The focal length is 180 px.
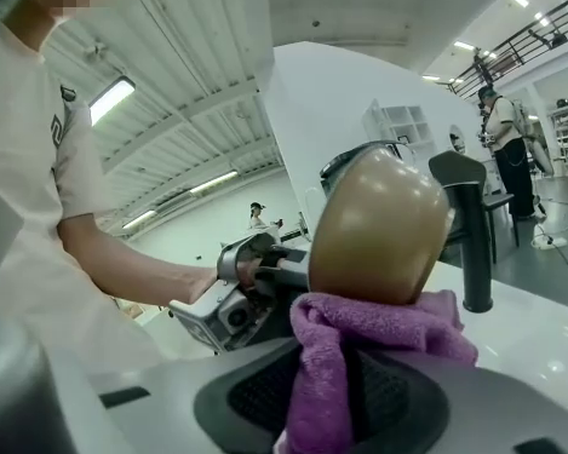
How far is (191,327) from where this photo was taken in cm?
15.1

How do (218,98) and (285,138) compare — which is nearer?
(285,138)

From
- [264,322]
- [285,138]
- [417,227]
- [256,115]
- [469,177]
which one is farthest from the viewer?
[256,115]

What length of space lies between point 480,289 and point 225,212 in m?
4.627

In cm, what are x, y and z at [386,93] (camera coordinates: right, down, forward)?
(132.6, -192.2, 202.1)

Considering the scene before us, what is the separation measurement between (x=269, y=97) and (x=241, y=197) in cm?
314.9

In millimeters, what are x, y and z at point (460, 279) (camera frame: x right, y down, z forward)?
(304, 86, 218)

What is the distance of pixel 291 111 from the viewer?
1.411m

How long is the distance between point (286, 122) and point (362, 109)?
1.350m

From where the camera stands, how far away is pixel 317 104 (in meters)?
2.056

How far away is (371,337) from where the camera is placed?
80mm

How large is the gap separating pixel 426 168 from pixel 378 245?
8.741 feet

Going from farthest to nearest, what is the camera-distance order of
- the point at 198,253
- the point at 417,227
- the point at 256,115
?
1. the point at 198,253
2. the point at 256,115
3. the point at 417,227

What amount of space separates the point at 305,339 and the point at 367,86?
300.9 centimetres

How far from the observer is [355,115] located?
6.749 feet

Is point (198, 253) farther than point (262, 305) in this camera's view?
Yes

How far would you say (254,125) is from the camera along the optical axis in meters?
2.732

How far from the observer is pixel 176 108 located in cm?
158.7

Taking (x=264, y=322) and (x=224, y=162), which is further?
(x=224, y=162)

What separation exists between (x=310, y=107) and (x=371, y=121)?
767 mm

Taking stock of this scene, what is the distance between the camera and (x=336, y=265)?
0.301 ft

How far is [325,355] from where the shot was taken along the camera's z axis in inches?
3.18

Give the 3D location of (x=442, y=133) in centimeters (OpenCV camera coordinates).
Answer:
(222.8, -146.9, 193.3)
